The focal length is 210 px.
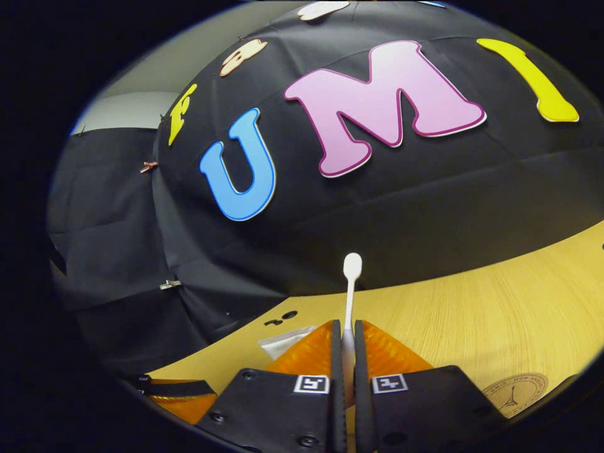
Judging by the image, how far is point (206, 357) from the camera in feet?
1.221

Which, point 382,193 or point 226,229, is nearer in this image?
point 382,193

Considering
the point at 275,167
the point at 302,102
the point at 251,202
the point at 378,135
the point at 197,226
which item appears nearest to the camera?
the point at 378,135

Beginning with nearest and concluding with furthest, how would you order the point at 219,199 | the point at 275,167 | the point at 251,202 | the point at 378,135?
the point at 378,135
the point at 275,167
the point at 251,202
the point at 219,199

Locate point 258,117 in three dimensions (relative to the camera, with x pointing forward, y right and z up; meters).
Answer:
(0.451, -0.128, 0.319)

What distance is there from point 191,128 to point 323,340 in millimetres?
846

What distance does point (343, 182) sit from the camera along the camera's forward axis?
1.292 ft

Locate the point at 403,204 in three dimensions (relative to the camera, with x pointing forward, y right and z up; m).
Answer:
(0.342, 0.189, 0.050)

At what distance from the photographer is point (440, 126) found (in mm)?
253

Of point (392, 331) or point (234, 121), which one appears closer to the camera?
point (392, 331)

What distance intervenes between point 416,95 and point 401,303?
466 millimetres

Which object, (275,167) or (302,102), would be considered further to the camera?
(275,167)

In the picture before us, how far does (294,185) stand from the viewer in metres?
0.460

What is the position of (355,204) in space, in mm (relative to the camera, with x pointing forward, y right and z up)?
(397, 108, 51)

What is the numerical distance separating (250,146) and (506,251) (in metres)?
0.668

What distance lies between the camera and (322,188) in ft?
1.391

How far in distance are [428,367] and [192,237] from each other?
3.040ft

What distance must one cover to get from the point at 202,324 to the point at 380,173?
1049 mm

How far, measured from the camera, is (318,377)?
61 mm

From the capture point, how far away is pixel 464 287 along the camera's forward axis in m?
0.270

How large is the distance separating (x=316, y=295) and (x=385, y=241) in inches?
12.21

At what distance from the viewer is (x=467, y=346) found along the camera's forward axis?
140mm

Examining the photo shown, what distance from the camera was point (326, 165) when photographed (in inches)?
15.75
